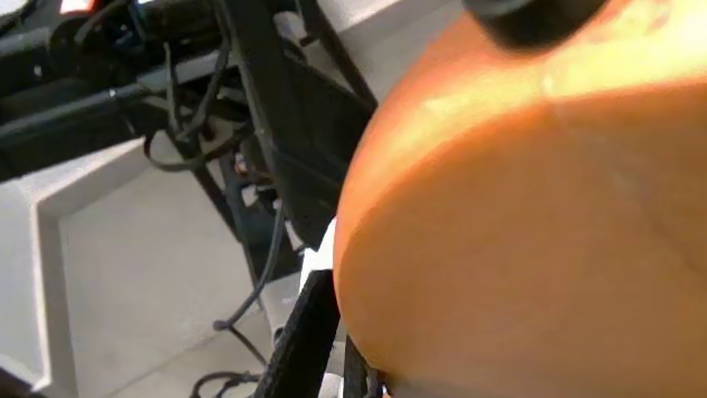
(1) Find the depth of point (346, 8).
Solution: 1.7 m.
(2) Is it point (124, 192) or point (19, 340) that's closer to the camera?
Solution: Point (19, 340).
(3) What's the camera depth reading for point (11, 297)?
Solution: 1.5 m.
